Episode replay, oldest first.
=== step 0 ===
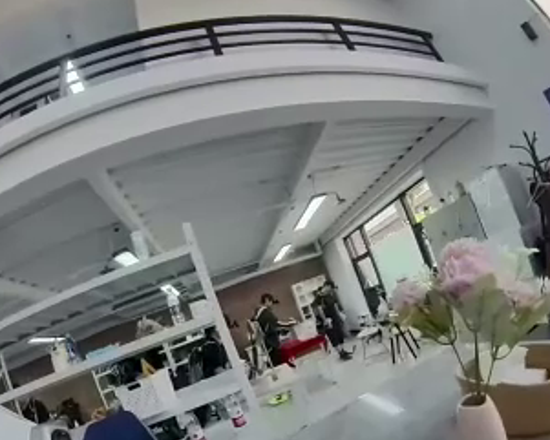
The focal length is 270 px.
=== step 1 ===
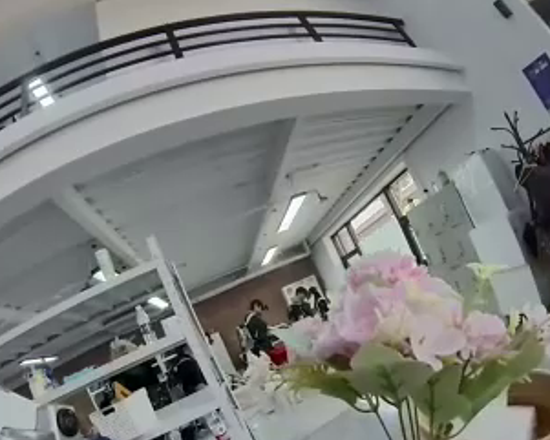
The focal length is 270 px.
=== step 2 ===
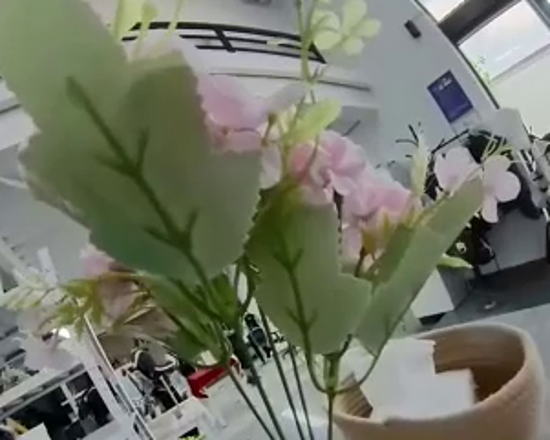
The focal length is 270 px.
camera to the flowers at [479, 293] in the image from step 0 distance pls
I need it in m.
0.20 m
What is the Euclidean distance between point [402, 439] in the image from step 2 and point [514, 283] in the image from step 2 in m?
2.97 m
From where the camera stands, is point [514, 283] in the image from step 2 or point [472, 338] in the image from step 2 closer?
point [472, 338] in the image from step 2
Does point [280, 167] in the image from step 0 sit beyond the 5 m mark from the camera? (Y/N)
N
